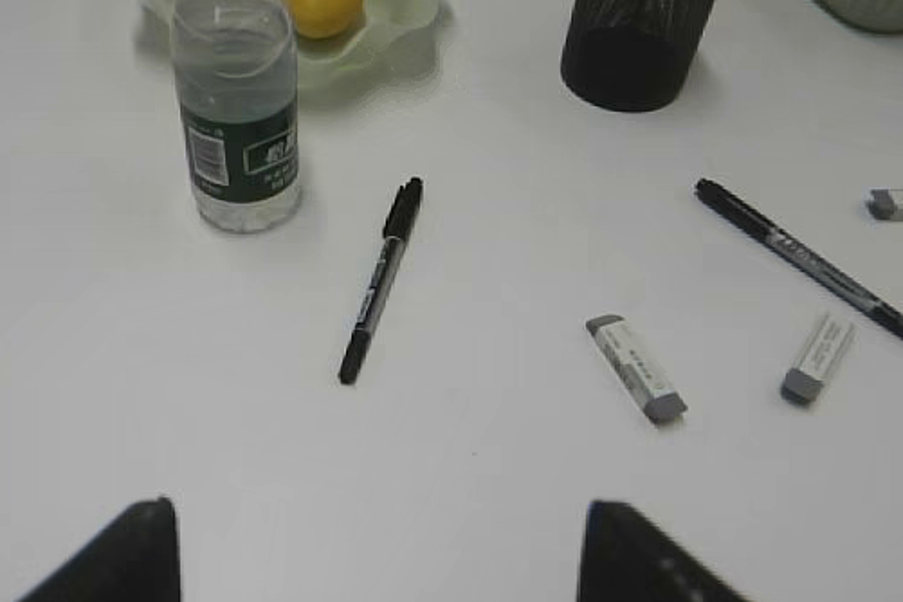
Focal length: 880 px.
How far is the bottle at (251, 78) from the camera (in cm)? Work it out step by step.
True size ≈ 5.6 cm
Opposite edges: (176, 80), (297, 77)
Apparent size = √((297 - 176)² + (80 - 77)²) = 121 px
Depth = focal length · true size / apparent size = 880 · 5.6 / 121 = 40.7 cm
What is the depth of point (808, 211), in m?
0.50
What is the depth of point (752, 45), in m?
0.60
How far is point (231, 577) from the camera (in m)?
0.36
